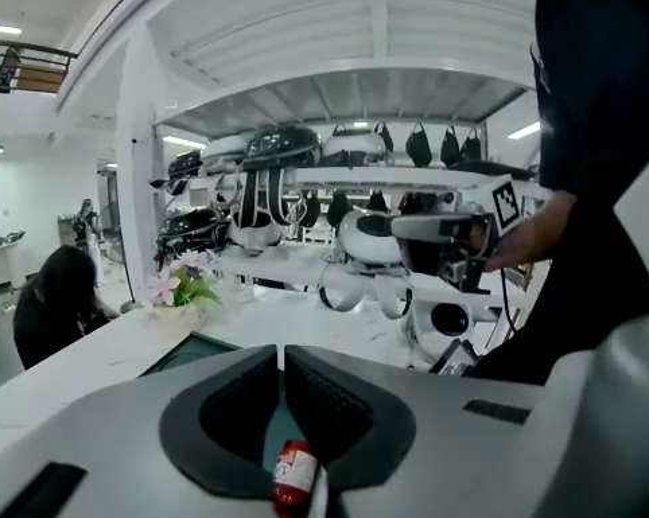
Measured from the camera, pixel [432, 271] is 30 cm away.
Behind pixel [202, 300], at a greater camera distance, sits pixel [333, 160], by 31 cm.
Seen from the camera, pixel [369, 111] lies further off than pixel [292, 328] by about 52 cm.
